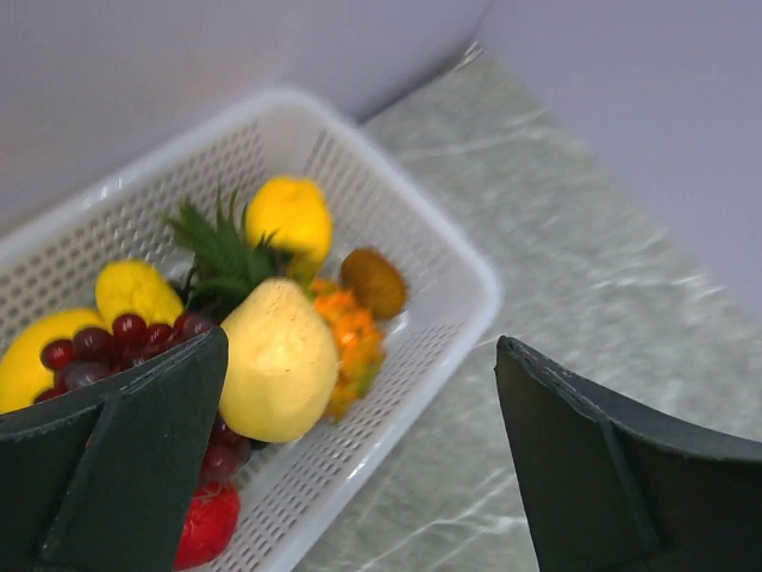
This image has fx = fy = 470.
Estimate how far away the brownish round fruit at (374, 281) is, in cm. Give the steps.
Physical span ≈ 6.8 cm
Opposite edges: (348, 255), (402, 310)
Apparent span = √((402 - 348)² + (310 - 255)²) = 77 px
Depth = focal length · physical span / apparent span = 470 · 6.8 / 77 = 41.5 cm
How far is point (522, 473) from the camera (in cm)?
12.2
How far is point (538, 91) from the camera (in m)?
0.630
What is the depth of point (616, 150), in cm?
60.6
